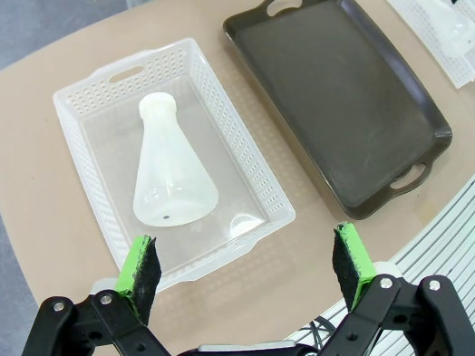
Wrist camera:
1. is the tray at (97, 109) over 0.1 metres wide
Yep
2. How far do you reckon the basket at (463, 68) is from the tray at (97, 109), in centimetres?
68.4 centimetres
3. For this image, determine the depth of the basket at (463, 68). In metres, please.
0.538 metres
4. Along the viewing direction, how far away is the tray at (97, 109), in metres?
0.465 metres
